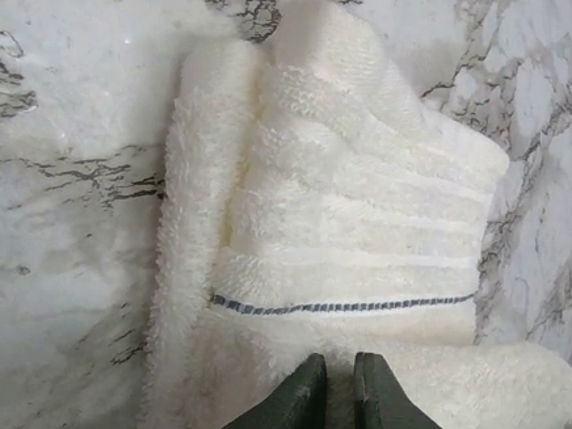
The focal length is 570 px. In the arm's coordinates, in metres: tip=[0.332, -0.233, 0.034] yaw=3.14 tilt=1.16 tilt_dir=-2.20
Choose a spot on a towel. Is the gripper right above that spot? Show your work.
Towel: pixel (331, 183)
Spot straight below the gripper: (338, 365)
Offset right in the picture ~ 0.002 m
Offset up in the picture ~ 0.048 m
Picture right, in the arm's axes = (cos(yaw), sin(yaw)) = (cos(3.14), sin(3.14)) = (-1.000, 0.002)
Picture up, in the arm's axes = (-sin(yaw), cos(yaw)) = (-0.002, -1.000)
Move = offset right * picture right + offset up * picture up = 0.002 * (-1.000, 0.002) + 0.048 * (-0.002, -1.000) = (-0.002, -0.048) m
Target = tip + move = (0.332, -0.233) + (-0.002, -0.048) = (0.330, -0.281) m
Distance to move = sqrt((-0.002)**2 + (-0.048)**2) = 0.048 m
Lined up (within 0.02 m)? 0.048 >= 0.02, so no
